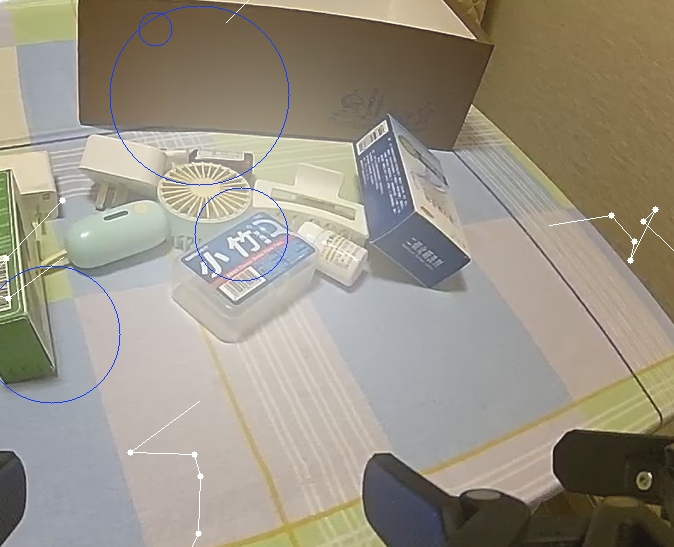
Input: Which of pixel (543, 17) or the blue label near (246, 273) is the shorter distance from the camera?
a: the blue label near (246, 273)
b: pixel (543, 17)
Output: a
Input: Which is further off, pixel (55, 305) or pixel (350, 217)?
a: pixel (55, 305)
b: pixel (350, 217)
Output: b
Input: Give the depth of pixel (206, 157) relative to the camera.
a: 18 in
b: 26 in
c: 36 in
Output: a
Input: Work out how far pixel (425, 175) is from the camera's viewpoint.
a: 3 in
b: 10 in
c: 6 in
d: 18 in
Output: d
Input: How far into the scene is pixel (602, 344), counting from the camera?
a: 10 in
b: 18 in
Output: b
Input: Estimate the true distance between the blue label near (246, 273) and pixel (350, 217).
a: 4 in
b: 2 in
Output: a
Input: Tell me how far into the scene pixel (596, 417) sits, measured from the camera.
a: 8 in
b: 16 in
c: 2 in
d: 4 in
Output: b
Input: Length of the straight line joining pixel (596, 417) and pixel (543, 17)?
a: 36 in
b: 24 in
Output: a
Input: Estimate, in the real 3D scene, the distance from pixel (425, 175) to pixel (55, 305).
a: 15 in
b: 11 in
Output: b
